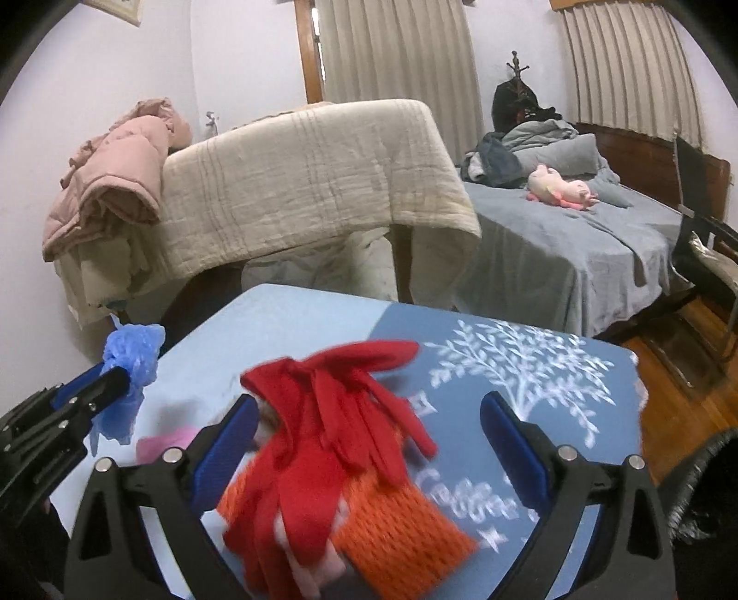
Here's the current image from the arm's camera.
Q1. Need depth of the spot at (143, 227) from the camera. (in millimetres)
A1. 450 millimetres

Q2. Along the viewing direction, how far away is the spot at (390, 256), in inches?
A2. 68 inches

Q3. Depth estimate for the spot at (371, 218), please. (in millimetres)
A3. 559 millimetres

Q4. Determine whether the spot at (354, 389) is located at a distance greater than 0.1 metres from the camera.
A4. yes

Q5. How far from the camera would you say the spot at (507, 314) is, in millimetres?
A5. 870 millimetres

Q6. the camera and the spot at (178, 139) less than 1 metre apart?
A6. yes

